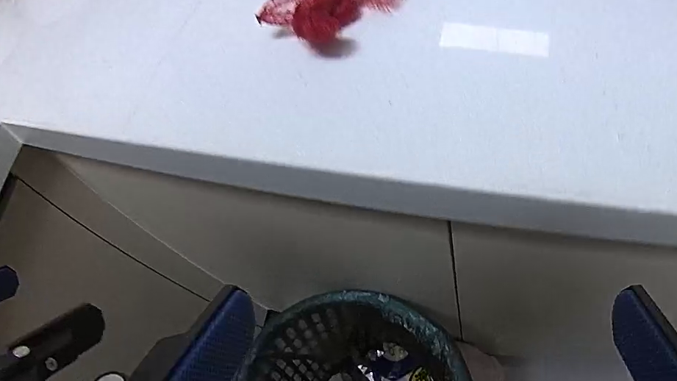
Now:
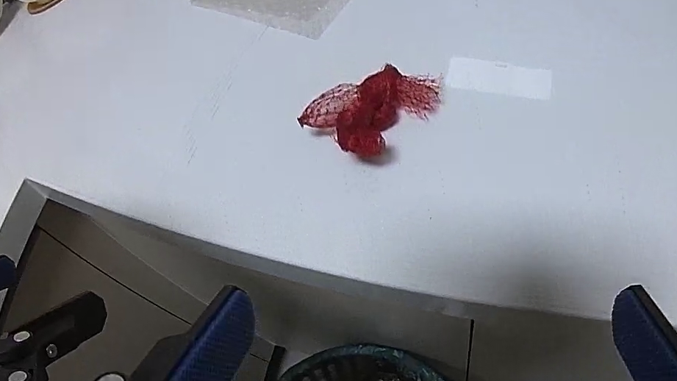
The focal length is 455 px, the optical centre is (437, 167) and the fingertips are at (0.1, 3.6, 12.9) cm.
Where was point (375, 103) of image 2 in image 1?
out of view
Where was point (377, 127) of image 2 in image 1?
[337, 21]
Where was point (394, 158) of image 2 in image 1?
[354, 51]
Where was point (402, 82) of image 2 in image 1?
out of view
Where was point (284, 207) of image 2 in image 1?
[239, 103]
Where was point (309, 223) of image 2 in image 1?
[263, 116]
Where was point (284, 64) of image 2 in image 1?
out of view
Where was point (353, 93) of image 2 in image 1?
out of view
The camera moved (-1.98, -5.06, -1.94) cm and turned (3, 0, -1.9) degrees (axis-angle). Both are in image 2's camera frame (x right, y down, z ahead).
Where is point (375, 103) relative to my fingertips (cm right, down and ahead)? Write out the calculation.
Match in image 1: out of view, so can't triangulate
Estimated depth ≈ 28.3 cm
Right of the camera = (x - centre x) * depth / focal length = (375 - 437) * 28.3 / 455 = -3.9 cm
Down from the camera = (y - centre y) * depth / focal length = (103 - 167) * 28.3 / 455 = -4.0 cm
From the fingertips = (right, down, depth) - fingertips = (-3.9, -4.0, 28.3) - (0.1, 3.6, 12.9) = (-4.0, -7.6, 15.4) cm
Between the fingers? no
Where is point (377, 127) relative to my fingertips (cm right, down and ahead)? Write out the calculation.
Match in image 1: (337, 21)
Lens distortion: too large to triangulate
Estimated depth ≈ 27.9 cm
Right of the camera = (x - centre x) * depth / focal length = (377 - 437) * 27.9 / 455 = -3.7 cm
Down from the camera = (y - centre y) * depth / focal length = (127 - 167) * 27.9 / 455 = -2.5 cm
From the fingertips = (right, down, depth) - fingertips = (-3.7, -2.5, 27.9) - (0.1, 3.6, 12.9) = (-3.8, -6.1, 15.0) cm
Between the fingers? no
